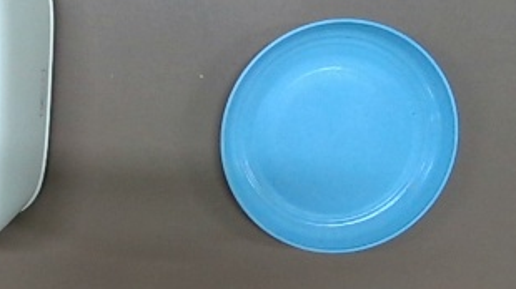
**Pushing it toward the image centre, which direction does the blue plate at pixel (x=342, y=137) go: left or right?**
left

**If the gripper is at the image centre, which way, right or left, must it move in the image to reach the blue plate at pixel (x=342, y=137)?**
right

